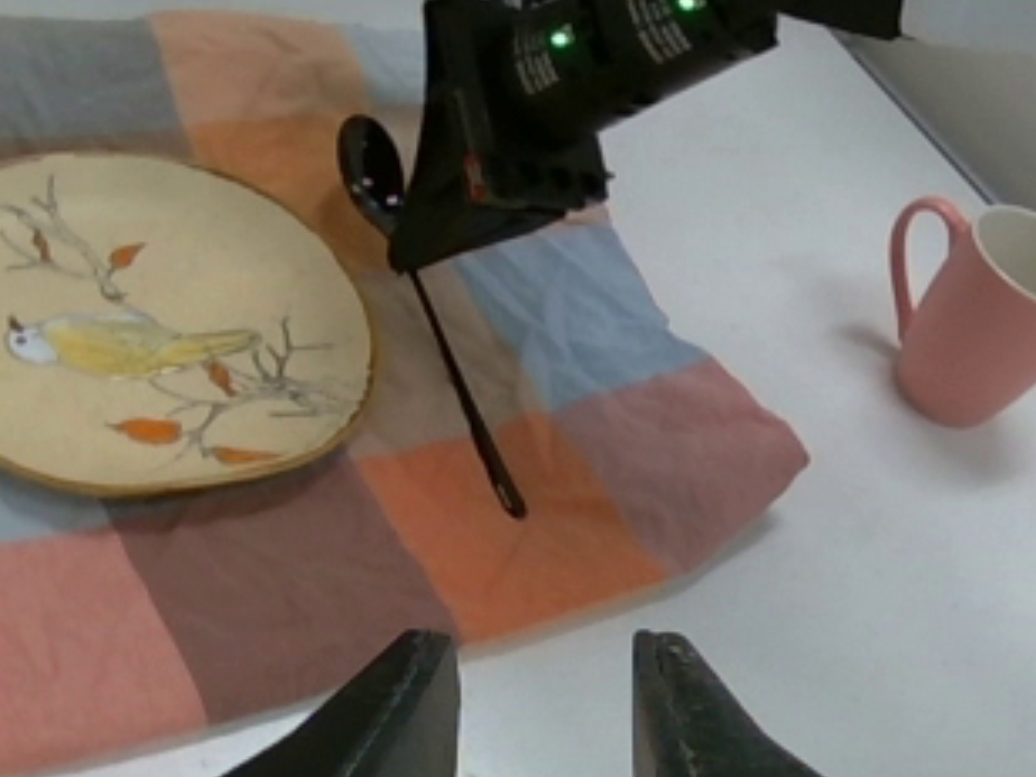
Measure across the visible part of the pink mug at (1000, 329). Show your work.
Real size ≈ 10.8 cm
Edge pixels: (1000, 206), (1000, 412)
Size in the image = 412 - 206 = 206 px
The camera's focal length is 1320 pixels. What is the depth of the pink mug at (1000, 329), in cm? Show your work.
Distance = focal length × real size / size in the image = 1320 × 10.8 / 206 = 69.2 cm
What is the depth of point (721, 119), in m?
0.849
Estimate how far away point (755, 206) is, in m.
0.800
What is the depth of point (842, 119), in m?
0.906
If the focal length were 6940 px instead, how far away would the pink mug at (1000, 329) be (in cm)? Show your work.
Distance = focal length × real size / size in the image = 6940 × 10.8 / 206 = 363.8 cm
